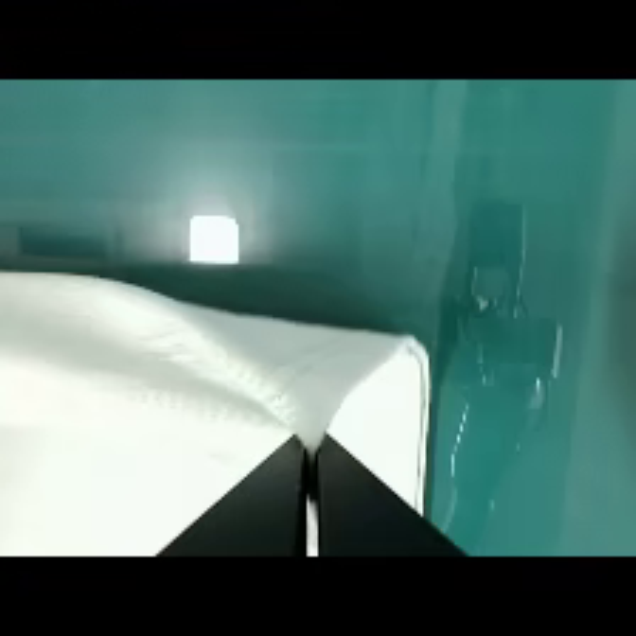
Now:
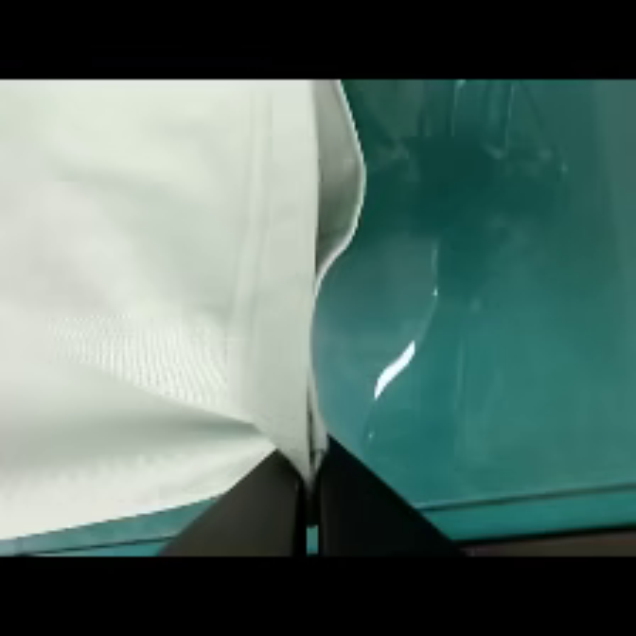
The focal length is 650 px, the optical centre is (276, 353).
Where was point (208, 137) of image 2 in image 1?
out of view
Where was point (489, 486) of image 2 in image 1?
out of view
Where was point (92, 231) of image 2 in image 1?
out of view
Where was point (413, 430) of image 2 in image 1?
out of view
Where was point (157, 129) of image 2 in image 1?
out of view
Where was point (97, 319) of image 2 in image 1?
out of view
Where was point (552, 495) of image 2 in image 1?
out of view
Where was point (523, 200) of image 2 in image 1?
out of view
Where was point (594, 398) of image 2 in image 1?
out of view
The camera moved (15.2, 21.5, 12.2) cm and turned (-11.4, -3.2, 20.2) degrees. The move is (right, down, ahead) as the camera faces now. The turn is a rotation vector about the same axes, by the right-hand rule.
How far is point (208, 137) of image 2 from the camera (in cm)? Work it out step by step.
Match in image 1: out of view, so can't triangulate
Depth ≈ 25.2 cm
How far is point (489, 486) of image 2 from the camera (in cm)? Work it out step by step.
Match in image 1: out of view, so can't triangulate
Depth ≈ 32.2 cm
